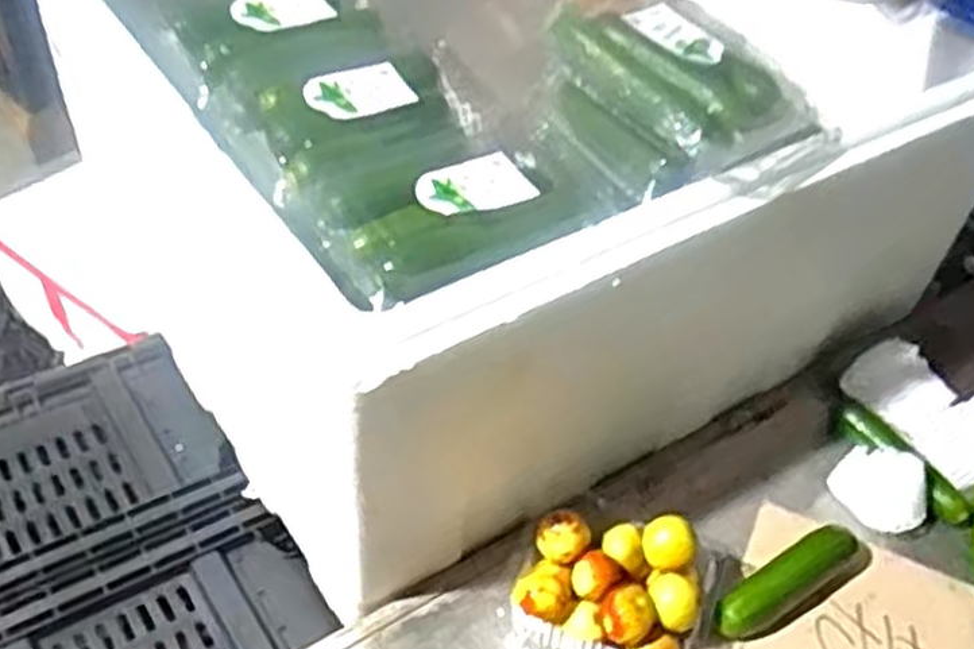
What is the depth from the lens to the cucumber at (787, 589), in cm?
68.2
